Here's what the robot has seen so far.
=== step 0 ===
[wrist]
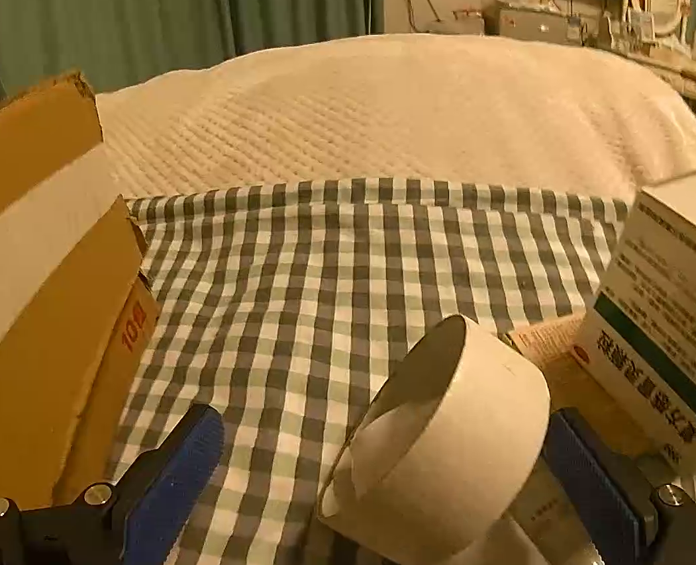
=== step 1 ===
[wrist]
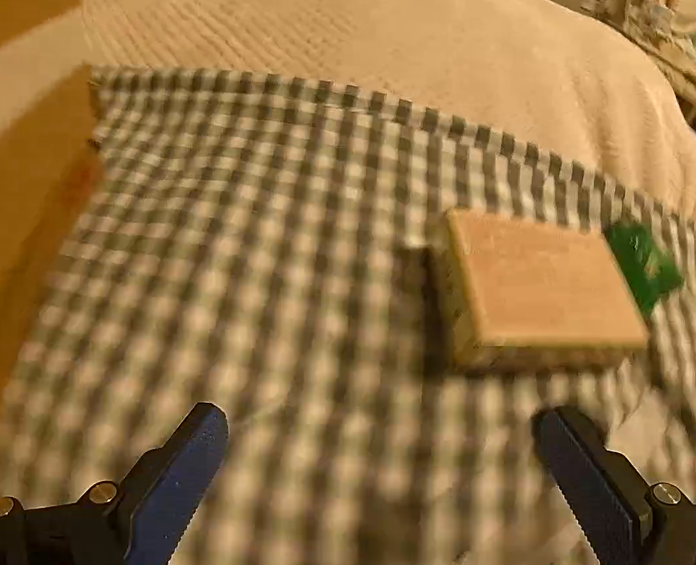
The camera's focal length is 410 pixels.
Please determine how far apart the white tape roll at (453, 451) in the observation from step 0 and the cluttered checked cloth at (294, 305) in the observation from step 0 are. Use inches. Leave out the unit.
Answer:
5.1
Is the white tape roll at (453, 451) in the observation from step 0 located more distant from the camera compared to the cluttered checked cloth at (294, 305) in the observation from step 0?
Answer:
No.
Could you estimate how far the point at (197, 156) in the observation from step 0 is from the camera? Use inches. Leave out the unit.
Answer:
11.9
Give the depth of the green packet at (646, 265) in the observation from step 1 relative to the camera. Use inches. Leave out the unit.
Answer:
7.1
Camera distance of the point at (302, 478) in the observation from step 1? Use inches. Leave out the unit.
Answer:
4.8
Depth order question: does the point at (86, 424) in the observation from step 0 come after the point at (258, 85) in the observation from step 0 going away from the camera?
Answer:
No.
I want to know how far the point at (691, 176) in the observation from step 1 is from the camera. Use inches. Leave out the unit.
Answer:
10.7
